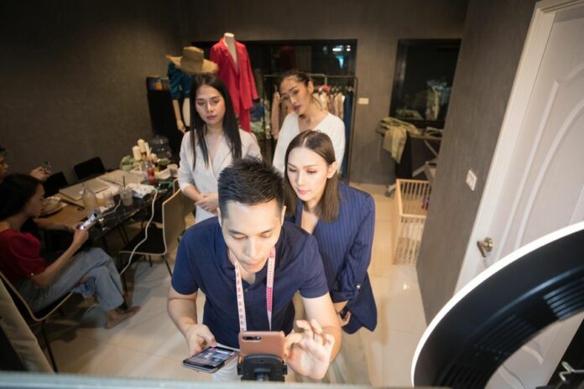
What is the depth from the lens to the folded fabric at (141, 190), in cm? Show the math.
Edge pixels: (131, 191), (156, 190)
Real size across the line of sight ≈ 21.5 cm
Apparent size = √((156 - 131)² + (191 - 190)²) = 25 px
Focal length ≈ 290 px
Depth = focal length × real size / apparent size = 290 × 21.5 / 25 = 249.4 cm
